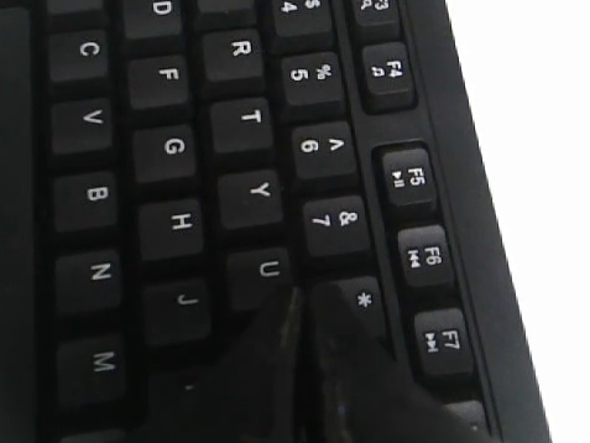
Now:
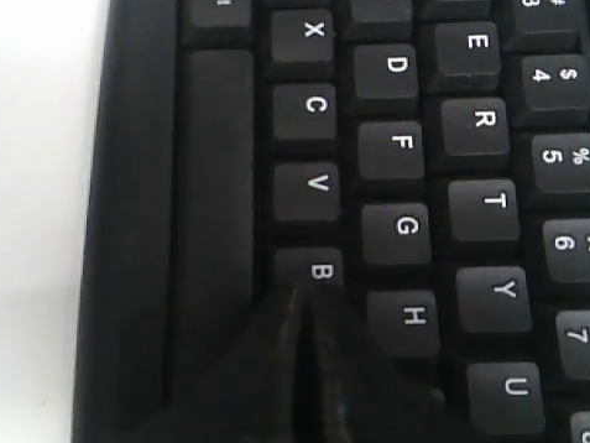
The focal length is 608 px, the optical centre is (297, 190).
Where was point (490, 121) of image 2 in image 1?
[246, 50]
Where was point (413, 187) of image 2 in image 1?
[179, 114]
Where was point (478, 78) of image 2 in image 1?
[235, 14]
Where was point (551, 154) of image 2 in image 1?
[298, 73]
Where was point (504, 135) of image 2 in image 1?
[257, 61]
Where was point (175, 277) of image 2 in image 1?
out of view
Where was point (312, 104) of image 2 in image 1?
[85, 49]
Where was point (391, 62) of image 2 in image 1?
[156, 6]
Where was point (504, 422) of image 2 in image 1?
[258, 300]
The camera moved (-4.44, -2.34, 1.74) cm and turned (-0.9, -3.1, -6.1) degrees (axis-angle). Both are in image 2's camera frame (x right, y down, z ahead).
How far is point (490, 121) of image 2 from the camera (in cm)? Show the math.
In image 1: (246, 50)
Lens distortion: small
With the camera's turn undone = (246, 50) rotated by (0.9, 3.1, 6.1) degrees = (294, 37)
Parallax in x = 294 − 490 = -196 px
Pixels from centre = 294 − 297 = -3 px
Depth = (focal length × move right − pixels from centre × move ahead) ÷ parallax = (608 × (-4.44) − (-3) × 1.74) ÷ (-196) = (-2699.52 − (-5.22)) ÷ (-196) = -2694.3 ÷ (-196) = 13.7 cm
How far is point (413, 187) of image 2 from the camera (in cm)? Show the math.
In image 1: (179, 114)
Lens distortion: small
With the camera's turn undone = (179, 114) rotated by (0.9, 3.1, 6.1) degrees = (222, 95)
Parallax in x = 222 − 413 = -191 px
Pixels from centre = 222 − 297 = -75 px
Depth = (focal length × move right − pixels from centre × move ahead) ÷ parallax = (608 × (-4.44) − (-75) × 1.74) ÷ (-191) = (-2699.52 − (-130.5)) ÷ (-191) = -2569.02 ÷ (-191) = 13.5 cm
